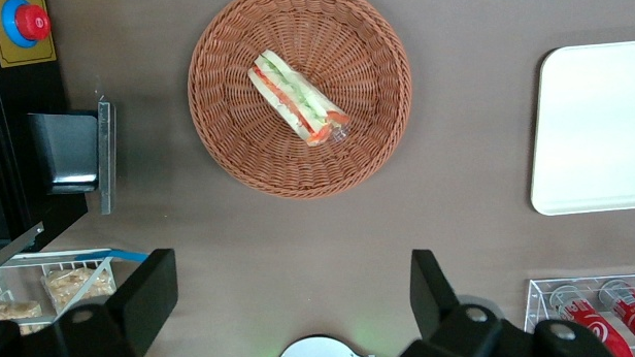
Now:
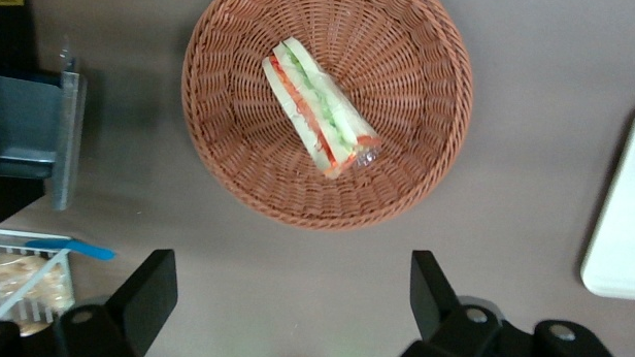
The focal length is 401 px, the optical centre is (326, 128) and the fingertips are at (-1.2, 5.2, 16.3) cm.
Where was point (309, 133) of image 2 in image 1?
[291, 115]
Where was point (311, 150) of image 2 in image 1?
[295, 126]
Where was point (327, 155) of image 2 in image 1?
[307, 128]
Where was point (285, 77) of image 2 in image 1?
[266, 80]
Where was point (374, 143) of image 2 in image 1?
[345, 121]
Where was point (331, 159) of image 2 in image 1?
[310, 131]
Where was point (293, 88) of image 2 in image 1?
[274, 86]
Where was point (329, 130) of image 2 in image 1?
[305, 110]
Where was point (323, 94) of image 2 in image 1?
[297, 86]
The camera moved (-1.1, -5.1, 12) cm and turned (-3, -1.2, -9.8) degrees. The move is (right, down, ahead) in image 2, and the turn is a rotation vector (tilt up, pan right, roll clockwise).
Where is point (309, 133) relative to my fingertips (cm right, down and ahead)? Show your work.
Same point in image 1: (291, 115)
Lens distortion: small
With the camera's turn undone = (291, 115) rotated by (3, 1.2, 9.8) degrees = (304, 89)
Disparity in y = 89 - 133 = -44 px
Pixels from centre = 89 - 128 = -39 px
Depth = (focal length * move down - pixels from centre * move ahead) / disparity = (401 * (-5.1) - (-39) * 12) / (-44) = (-2045.1 - (-468)) / (-44) = -1577.1 / (-44) = 35.8 cm
Right of the camera = (x - centre x) * depth / focal length = (309 - 326) * 35.8 / 401 = -1.5 cm
Down from the camera = (y - centre y) * depth / focal length = (133 - 128) * 35.8 / 401 = 0.4 cm
From the fingertips = (right, down, depth) - fingertips = (-1.5, 0.4, 35.8) - (-1.2, 5.2, 16.3) = (-0.3, -4.8, 19.5) cm
If I closed now, would that point be between the fingertips? no
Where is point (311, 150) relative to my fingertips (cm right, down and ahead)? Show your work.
Same point in image 1: (295, 126)
Lens distortion: small
With the camera's turn undone = (295, 126) rotated by (3, 1.2, 9.8) degrees = (306, 101)
Disparity in y = 101 - 150 = -49 px
Pixels from centre = 101 - 128 = -27 px
Depth = (focal length * move down - pixels from centre * move ahead) / disparity = (401 * (-5.1) - (-27) * 12) / (-49) = (-2045.1 - (-324)) / (-49) = -1721.1 / (-49) = 35.1 cm
Right of the camera = (x - centre x) * depth / focal length = (311 - 326) * 35.1 / 401 = -1.3 cm
Down from the camera = (y - centre y) * depth / focal length = (150 - 128) * 35.1 / 401 = 1.9 cm
From the fingertips = (right, down, depth) - fingertips = (-1.3, 1.9, 35.1) - (-1.2, 5.2, 16.3) = (-0.1, -3.3, 18.8) cm
If I closed now, would that point be between the fingertips? no
